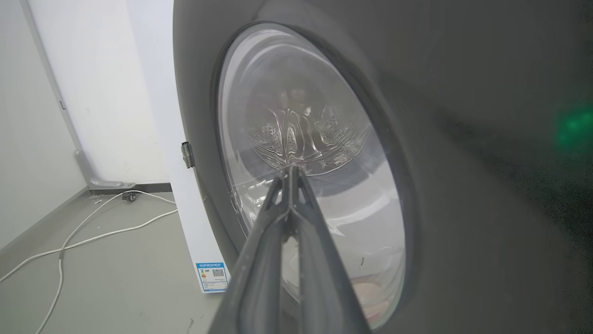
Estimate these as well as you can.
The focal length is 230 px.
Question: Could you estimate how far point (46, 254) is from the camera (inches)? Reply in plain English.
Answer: It's 30.3 inches away.

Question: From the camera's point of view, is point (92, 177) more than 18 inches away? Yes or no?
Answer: Yes

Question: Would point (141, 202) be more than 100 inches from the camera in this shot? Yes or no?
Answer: No

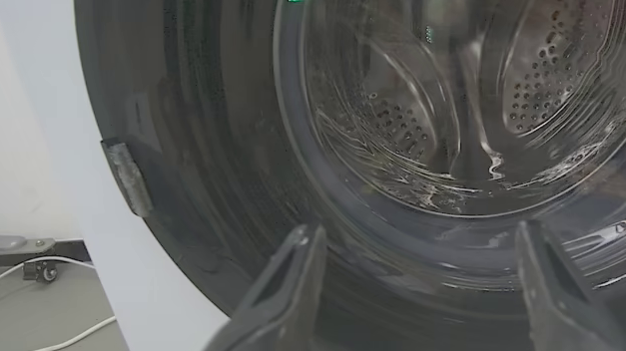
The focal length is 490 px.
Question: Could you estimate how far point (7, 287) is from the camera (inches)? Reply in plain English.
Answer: It's 43.4 inches away.

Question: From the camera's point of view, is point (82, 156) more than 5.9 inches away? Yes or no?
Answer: Yes

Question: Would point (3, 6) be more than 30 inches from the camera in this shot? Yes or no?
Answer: No

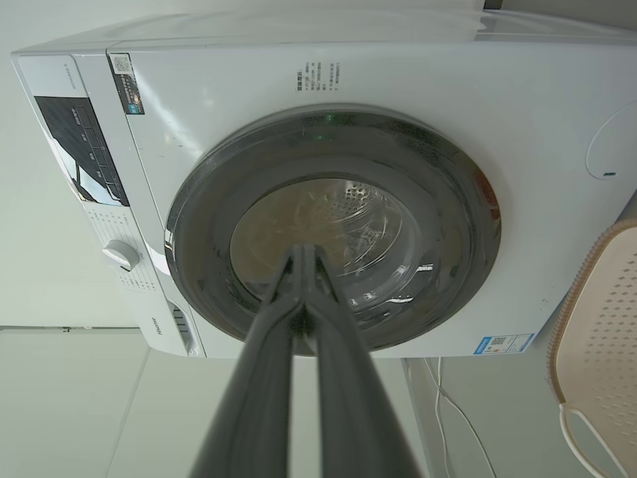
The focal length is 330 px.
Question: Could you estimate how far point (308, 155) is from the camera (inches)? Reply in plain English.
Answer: It's 15.0 inches away.

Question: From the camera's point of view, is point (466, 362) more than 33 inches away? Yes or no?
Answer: Yes

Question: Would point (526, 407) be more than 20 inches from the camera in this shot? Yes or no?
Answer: Yes

